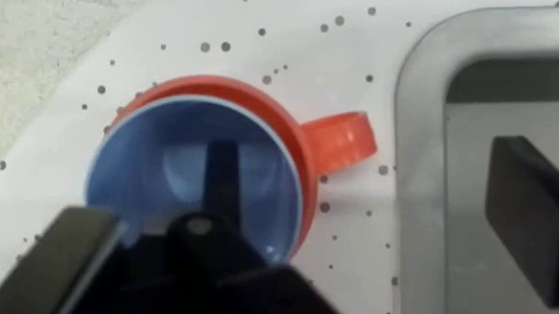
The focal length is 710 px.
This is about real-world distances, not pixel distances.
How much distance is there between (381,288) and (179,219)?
0.112 meters

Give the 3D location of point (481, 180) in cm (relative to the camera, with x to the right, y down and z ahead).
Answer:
(7.7, 0.9, 27.6)

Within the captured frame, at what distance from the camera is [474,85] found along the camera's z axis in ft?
0.885

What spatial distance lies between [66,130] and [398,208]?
0.106m

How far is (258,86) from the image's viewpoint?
216mm

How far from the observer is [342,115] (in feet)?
0.658

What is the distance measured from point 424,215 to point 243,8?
3.27 inches

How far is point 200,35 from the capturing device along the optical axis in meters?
0.215

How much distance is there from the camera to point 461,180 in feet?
0.904

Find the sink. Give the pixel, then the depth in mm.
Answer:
[421, 139], 212 mm

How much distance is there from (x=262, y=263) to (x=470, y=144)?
0.593ft

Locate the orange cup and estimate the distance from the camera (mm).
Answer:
[341,142], 192 mm

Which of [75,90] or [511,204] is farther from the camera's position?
[75,90]

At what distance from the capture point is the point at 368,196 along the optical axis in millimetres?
218

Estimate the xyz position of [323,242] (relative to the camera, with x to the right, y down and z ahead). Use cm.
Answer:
(1.3, 2.6, 22.1)

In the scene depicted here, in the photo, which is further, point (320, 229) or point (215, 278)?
point (320, 229)

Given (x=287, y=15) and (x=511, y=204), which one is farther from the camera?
(x=287, y=15)

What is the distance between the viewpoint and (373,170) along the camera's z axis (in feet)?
0.714

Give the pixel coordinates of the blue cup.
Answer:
[146,157]

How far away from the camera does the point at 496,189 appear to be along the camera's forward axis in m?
0.169
